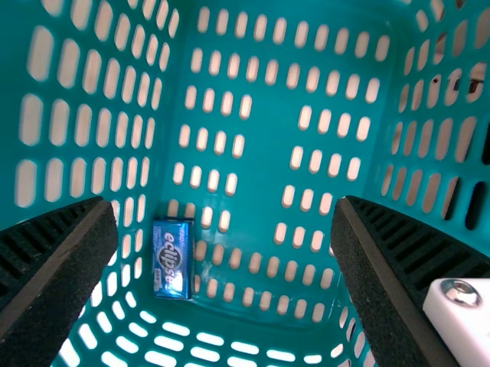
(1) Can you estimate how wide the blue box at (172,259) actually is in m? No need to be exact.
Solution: About 0.04 m.
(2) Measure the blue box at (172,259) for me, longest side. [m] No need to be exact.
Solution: around 0.08 m
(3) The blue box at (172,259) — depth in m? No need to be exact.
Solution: 0.28 m from the camera.
